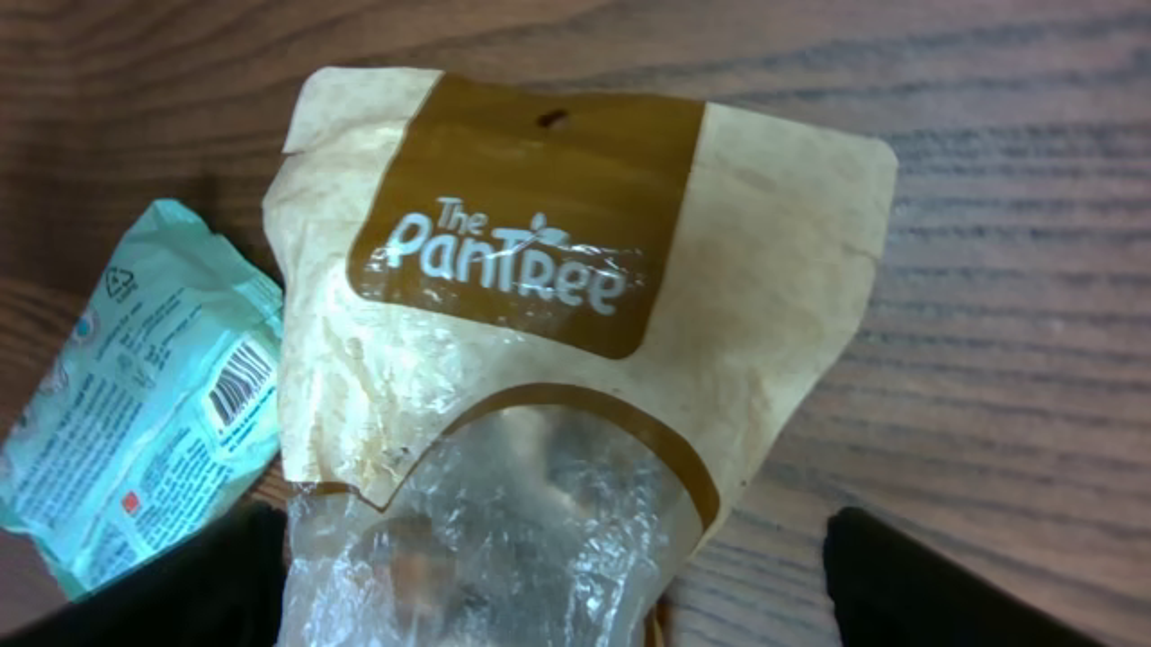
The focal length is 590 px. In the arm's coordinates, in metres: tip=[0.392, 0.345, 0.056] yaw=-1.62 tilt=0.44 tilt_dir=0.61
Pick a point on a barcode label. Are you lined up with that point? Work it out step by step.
Barcode label: pixel (245, 374)
Going straight down, the gripper lands at: (607, 476)
Error right in the image ~ -0.110 m
Error up in the image ~ 0.013 m
Image right, in the arm's axes = (cos(yaw), sin(yaw)) = (cos(-1.62), sin(-1.62)) = (-0.049, -0.999)
Image up, in the arm's axes = (-sin(yaw), cos(yaw)) = (0.999, -0.049)
Move = error right * image right + error up * image up = -0.110 * (-0.049, -0.999) + 0.013 * (0.999, -0.049) = (0.018, 0.109) m
Target = tip + move = (0.392, 0.345) + (0.018, 0.109) = (0.410, 0.454) m
Length of the move = sqrt(0.018**2 + 0.109**2) = 0.110 m
Lined up (within 0.02 m)? 0.110 >= 0.02, so no
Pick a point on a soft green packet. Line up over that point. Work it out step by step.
Soft green packet: pixel (141, 443)
Going straight down, the gripper lands at: (607, 476)
Error right in the image ~ -0.149 m
Error up in the image ~ -0.010 m (measured in the arm's xy plane; from this camera angle, the point appears above the landing spot)
Image right, in the arm's axes = (cos(yaw), sin(yaw)) = (cos(-1.62), sin(-1.62)) = (-0.049, -0.999)
Image up, in the arm's axes = (-sin(yaw), cos(yaw)) = (0.999, -0.049)
Move = error right * image right + error up * image up = -0.149 * (-0.049, -0.999) + (-0.010) * (0.999, -0.049) = (-0.003, 0.149) m
Target = tip + move = (0.392, 0.345) + (-0.003, 0.149) = (0.389, 0.494) m
Length of the move = sqrt((-0.003)**2 + 0.149**2) = 0.149 m
Lined up to begin with (within 0.02 m)? 0.149 >= 0.02, so no
